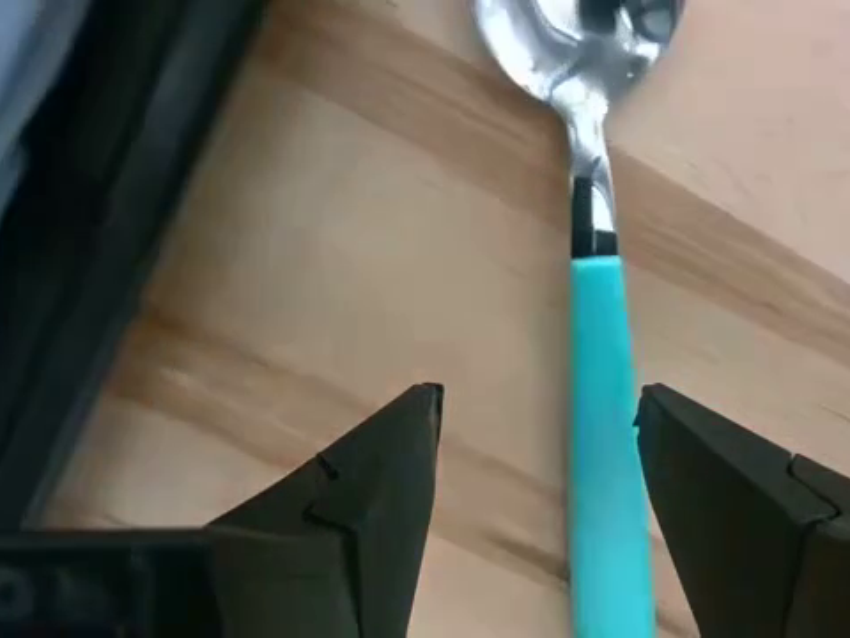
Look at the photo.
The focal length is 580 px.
Across and up/down, how far is the spoon from where the TCP is pointing?
a) right: 0.5 cm, up: 6.5 cm
b) right: 0.5 cm, down: 6.5 cm
-> a
If we only count the gripper's forward direction, how far is the spoon from the fingertips?
a) 1.1 cm
b) 2.3 cm
c) 5.0 cm
d) 10.8 cm
-> b
